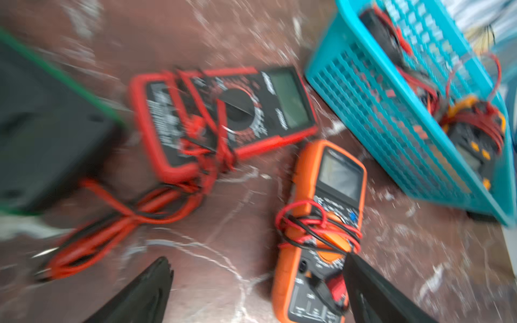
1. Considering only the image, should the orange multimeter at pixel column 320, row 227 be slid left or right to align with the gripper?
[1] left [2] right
1
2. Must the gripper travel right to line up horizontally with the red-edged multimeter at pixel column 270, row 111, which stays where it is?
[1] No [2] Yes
2
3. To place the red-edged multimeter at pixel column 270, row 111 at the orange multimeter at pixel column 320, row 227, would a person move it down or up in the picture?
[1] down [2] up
1
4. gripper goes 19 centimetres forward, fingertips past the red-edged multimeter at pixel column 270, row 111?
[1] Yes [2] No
1
